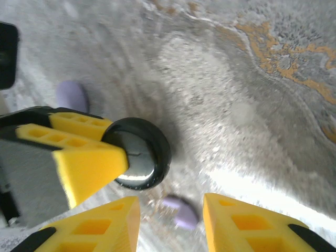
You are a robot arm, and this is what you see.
Does the extended centerline of the gripper come within 3 cm of the pale lilac earbud at column 179, row 211? Reply YES or NO.
NO.
Tell me the along-axis distance from the gripper's tips to the pale lilac earbud at column 179, row 211. Give it in cm. Just the number.
3.3
